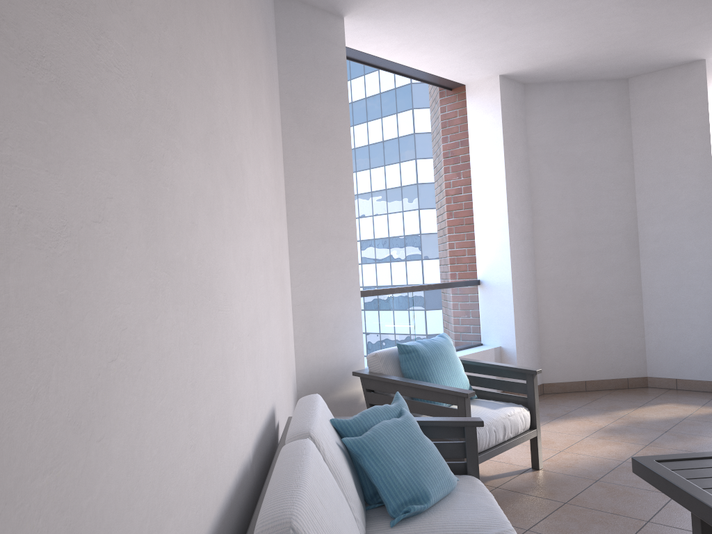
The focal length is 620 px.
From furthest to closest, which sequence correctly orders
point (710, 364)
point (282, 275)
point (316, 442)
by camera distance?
point (710, 364), point (282, 275), point (316, 442)

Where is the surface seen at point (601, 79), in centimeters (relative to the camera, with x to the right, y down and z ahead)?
(230, -175, 577)

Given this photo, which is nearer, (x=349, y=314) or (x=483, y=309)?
(x=349, y=314)

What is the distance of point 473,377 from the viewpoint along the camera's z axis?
399 cm

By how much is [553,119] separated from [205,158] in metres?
5.01

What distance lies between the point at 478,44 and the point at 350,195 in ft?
5.56

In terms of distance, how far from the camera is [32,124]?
60 cm

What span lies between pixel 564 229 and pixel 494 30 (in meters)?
2.14

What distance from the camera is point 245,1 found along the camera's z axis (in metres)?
2.29

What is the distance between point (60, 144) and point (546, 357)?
18.3 ft

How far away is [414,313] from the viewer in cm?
496

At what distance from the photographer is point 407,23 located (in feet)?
13.7

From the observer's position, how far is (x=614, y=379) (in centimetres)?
576

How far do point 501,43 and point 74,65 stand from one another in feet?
14.6

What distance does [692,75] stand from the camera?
5419 mm

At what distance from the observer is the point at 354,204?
4006 millimetres

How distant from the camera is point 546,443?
418cm

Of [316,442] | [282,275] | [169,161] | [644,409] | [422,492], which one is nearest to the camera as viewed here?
[169,161]

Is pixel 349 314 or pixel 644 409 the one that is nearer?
pixel 349 314

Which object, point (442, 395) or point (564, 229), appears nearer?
point (442, 395)

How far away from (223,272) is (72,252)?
2.85 ft

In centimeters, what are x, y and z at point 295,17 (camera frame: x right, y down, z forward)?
(-36, -150, 371)

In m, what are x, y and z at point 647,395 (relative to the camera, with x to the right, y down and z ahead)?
(2.58, 1.13, 5.44)
